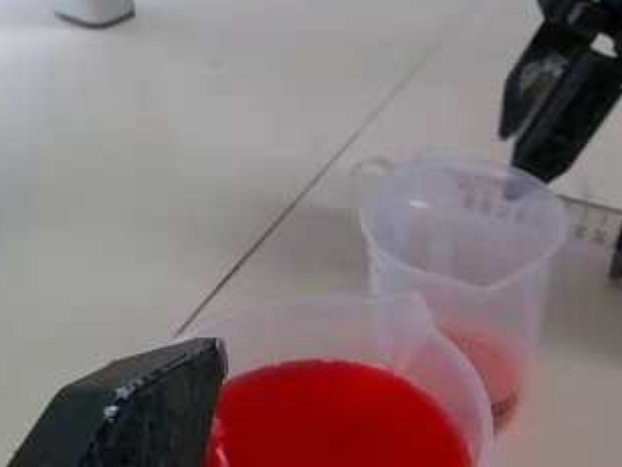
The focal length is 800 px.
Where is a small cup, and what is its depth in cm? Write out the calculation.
Location: (463, 233)
Edge pixels: (369, 263), (543, 307)
Size in the image = sqrt((543 - 369)**2 + (307 - 263)**2) = 179 px
Physical size ~ 6.6 cm
Distance from the camera = focal length * physical size / size in the image = 800 * 6.6 / 179 = 29.5 cm
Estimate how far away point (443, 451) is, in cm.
21.9
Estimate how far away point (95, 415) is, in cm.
7.1
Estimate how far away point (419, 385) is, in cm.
22.3
